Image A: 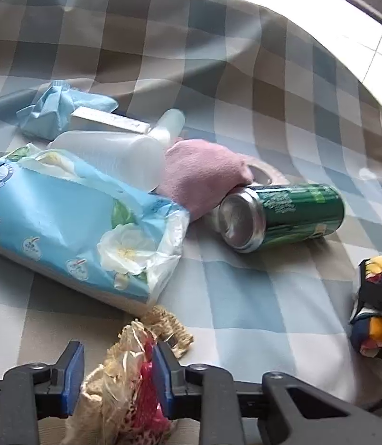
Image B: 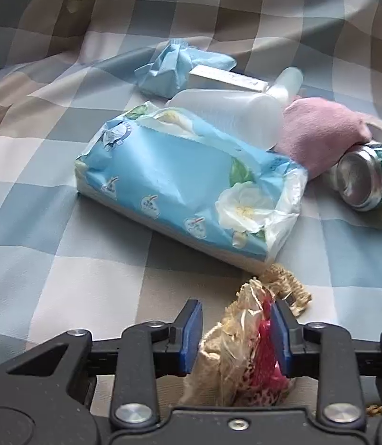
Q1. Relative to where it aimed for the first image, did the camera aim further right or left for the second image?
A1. left

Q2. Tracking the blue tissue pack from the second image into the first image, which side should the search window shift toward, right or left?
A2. left

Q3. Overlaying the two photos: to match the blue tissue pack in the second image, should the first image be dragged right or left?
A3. right

